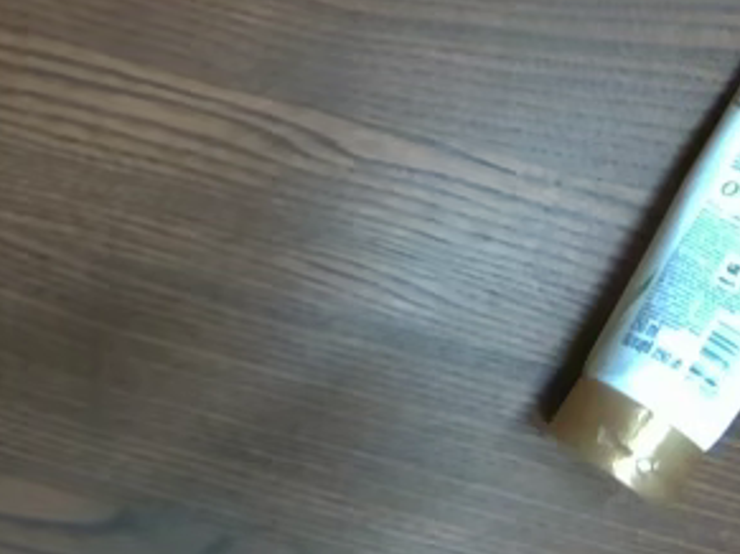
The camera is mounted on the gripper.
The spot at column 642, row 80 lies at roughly 32 centimeters from the camera.
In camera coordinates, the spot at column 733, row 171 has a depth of 29 centimeters.
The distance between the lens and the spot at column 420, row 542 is 31 centimeters.
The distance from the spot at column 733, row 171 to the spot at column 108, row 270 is 23 centimeters.
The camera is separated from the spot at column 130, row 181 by 31 centimeters.
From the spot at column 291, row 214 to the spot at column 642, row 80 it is 14 centimeters.
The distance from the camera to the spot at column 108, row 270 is 31 centimeters.
